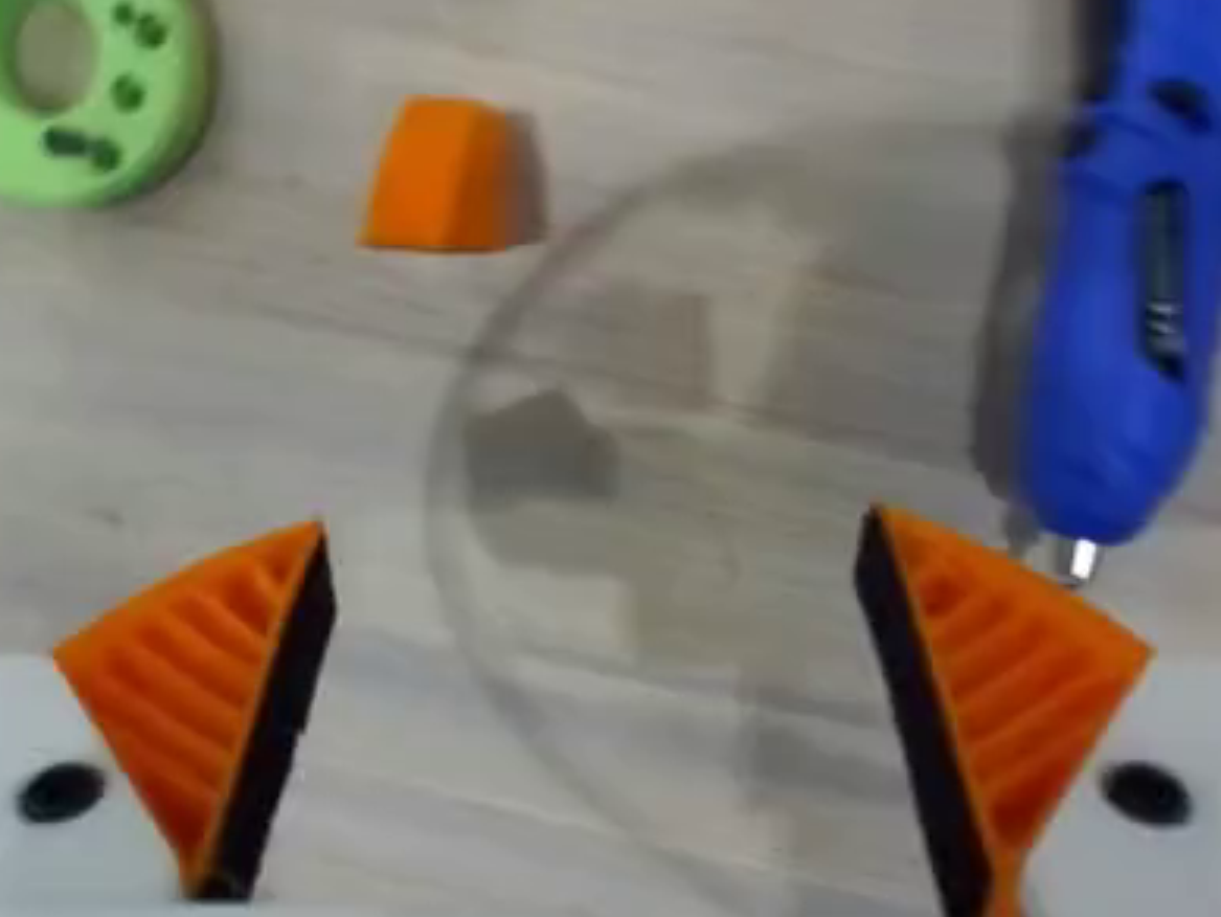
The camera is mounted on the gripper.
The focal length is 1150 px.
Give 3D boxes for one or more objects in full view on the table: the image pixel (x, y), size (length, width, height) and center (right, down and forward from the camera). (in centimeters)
1. orange plastic block: [447, 180]; [3.5, 2.7, 8.6]; [-4.0, -7.4, 30.5] cm

